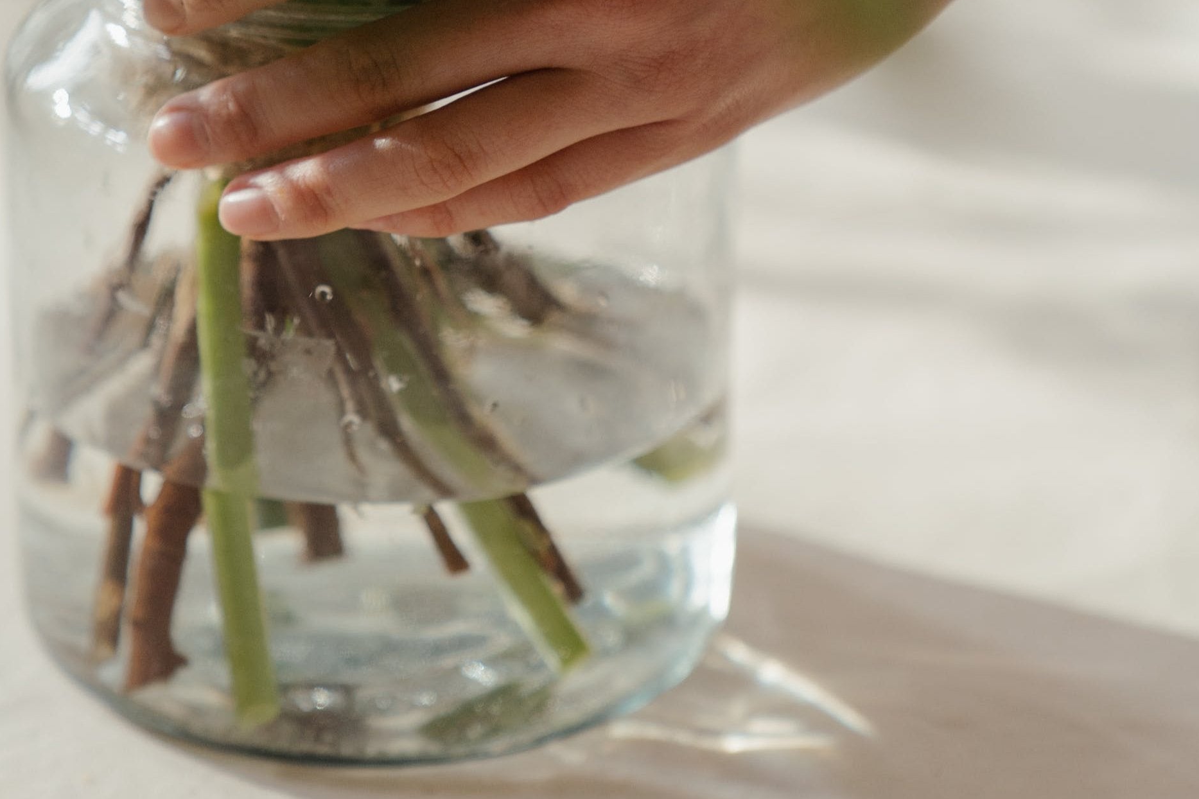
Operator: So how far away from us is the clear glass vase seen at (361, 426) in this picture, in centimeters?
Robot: Looks like 55.4 centimeters.
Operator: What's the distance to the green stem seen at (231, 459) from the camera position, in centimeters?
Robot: Maybe 55.2 centimeters.
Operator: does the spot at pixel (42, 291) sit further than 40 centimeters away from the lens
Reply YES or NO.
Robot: YES
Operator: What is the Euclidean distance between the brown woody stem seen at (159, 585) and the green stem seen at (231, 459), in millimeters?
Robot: approx 39 millimeters
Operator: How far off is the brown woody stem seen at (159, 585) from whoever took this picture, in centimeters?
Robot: It's 56.9 centimeters away.
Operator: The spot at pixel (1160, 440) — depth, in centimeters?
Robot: The spot at pixel (1160, 440) sits about 69.8 centimeters away.
